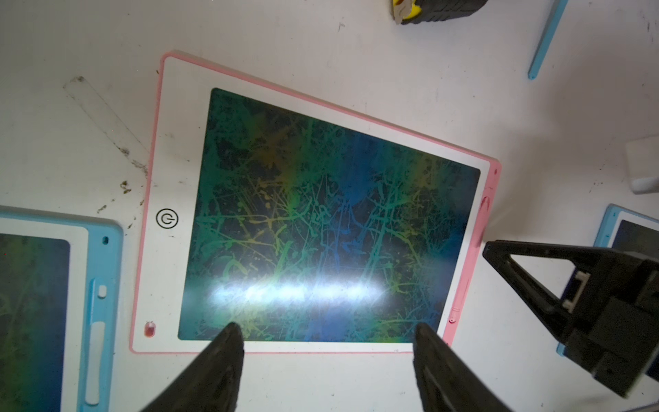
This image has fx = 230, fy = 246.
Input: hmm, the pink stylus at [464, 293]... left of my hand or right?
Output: Right.
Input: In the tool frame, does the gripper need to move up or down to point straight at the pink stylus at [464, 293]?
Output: Down.
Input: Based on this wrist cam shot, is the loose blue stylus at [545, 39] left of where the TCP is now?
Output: No.
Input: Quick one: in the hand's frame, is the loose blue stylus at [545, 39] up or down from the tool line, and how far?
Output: Up: 0.120 metres.
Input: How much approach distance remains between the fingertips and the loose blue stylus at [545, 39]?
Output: 0.197 metres.
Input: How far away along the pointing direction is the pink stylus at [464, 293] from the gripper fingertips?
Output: 0.112 metres.
